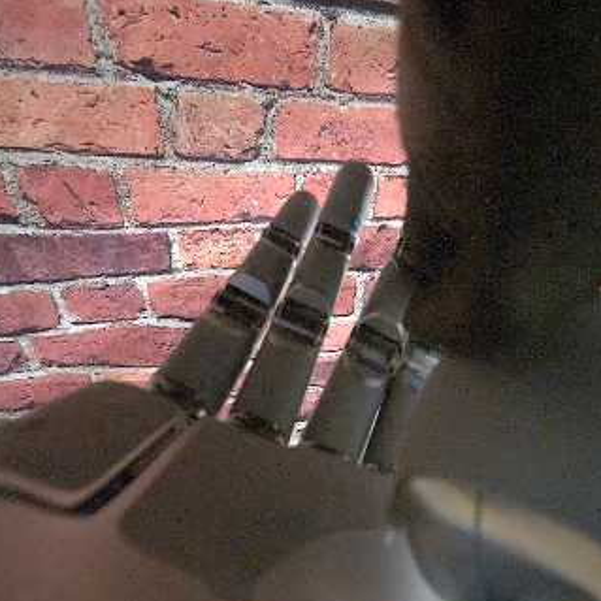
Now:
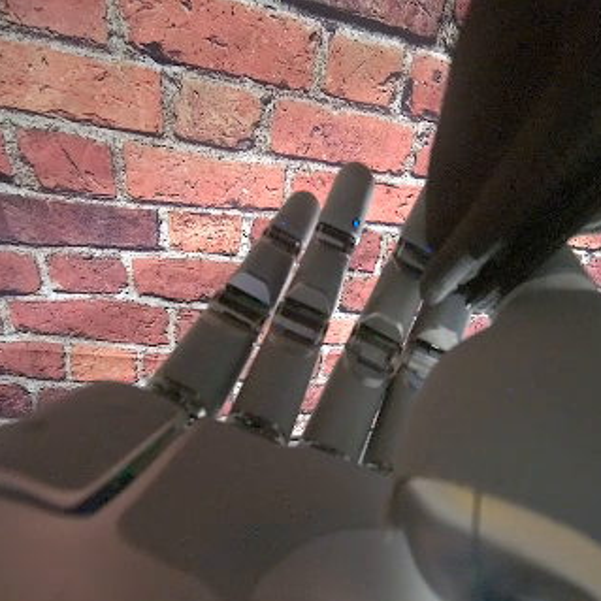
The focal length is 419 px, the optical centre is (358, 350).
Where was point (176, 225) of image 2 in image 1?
[187, 244]
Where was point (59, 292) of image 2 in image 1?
[78, 324]
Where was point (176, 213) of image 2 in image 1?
[185, 233]
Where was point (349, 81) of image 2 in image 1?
[355, 73]
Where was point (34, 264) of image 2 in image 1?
[51, 300]
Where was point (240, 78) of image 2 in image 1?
[238, 84]
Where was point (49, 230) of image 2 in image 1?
[61, 265]
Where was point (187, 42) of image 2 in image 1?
[179, 53]
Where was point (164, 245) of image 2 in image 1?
[178, 266]
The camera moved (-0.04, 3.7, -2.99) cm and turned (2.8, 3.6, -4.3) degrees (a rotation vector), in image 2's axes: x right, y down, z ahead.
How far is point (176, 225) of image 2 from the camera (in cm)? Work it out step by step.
Same point in image 1: (187, 244)
Lens distortion: small, but non-square pixels can throw off triangulation
Depth by eye ≈ 52.5 cm
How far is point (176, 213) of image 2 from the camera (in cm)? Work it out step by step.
Same point in image 1: (185, 233)
Lens distortion: small, but non-square pixels can throw off triangulation
Depth by eye ≈ 51.5 cm
